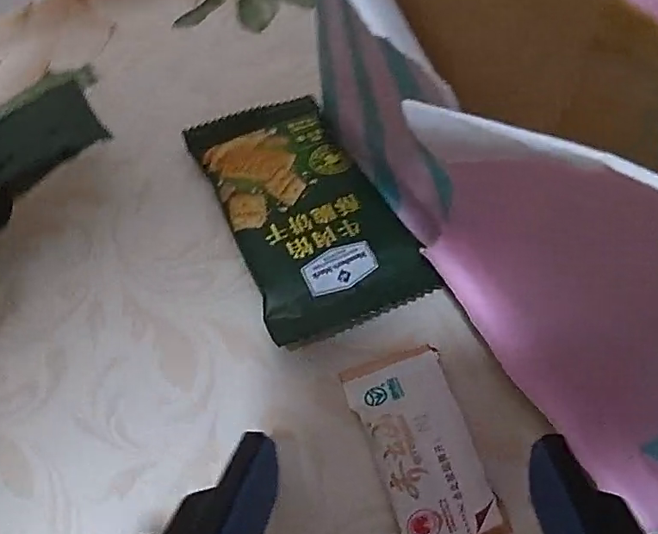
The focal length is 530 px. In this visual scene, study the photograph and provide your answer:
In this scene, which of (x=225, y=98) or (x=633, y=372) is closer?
(x=633, y=372)

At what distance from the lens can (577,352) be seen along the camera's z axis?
10.6cm

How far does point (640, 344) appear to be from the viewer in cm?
8.6

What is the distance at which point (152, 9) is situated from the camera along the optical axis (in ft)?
0.787

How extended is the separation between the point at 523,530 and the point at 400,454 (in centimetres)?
3.7

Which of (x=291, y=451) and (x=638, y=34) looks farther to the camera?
(x=291, y=451)

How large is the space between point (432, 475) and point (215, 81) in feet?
0.536

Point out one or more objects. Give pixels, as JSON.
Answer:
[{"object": "green cracker packet", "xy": [305, 220]}]

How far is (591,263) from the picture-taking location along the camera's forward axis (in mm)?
86

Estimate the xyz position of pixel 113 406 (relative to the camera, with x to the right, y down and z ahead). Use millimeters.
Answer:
(-63, 39, 140)

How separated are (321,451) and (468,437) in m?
0.037

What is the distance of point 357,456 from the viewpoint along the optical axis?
0.128m

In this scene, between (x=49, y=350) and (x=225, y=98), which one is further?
(x=225, y=98)

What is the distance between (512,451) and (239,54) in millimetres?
181

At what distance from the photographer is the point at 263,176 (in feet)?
0.556

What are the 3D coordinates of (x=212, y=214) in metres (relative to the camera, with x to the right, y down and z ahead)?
(-0.039, -0.017, 0.174)

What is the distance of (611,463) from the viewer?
0.111 metres

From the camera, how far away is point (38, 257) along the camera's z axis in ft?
0.561
